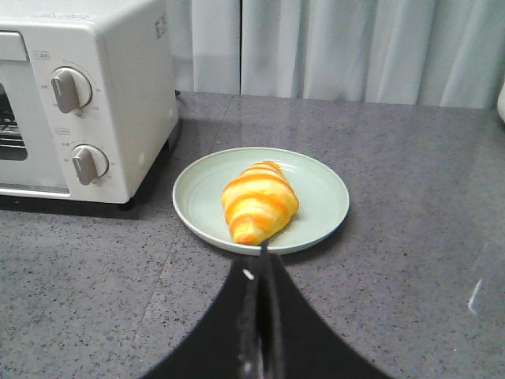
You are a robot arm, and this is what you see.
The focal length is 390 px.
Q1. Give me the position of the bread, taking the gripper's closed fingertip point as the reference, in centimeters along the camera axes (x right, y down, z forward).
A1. (0.5, -1.2, 26.9)

